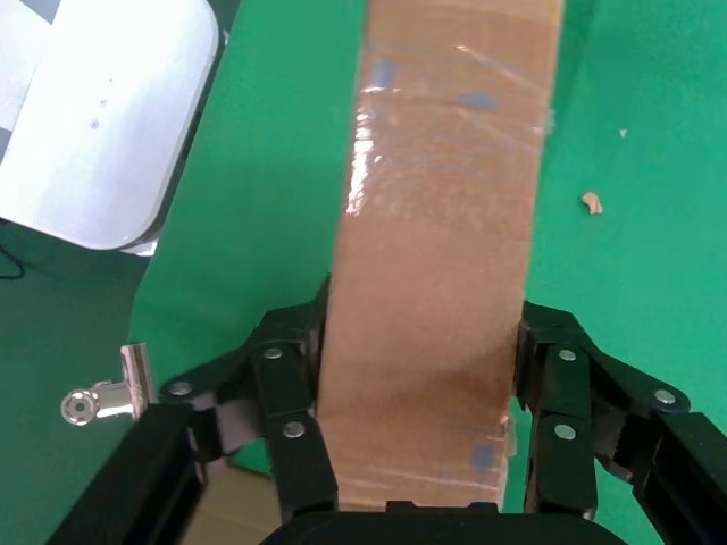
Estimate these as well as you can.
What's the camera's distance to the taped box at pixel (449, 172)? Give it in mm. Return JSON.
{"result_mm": 131}
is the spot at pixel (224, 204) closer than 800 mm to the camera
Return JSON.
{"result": true}
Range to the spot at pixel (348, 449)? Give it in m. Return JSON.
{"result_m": 0.131}
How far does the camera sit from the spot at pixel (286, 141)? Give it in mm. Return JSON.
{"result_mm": 386}
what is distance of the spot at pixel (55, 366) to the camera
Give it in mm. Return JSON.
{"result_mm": 1245}
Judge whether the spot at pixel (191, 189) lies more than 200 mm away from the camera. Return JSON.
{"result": true}
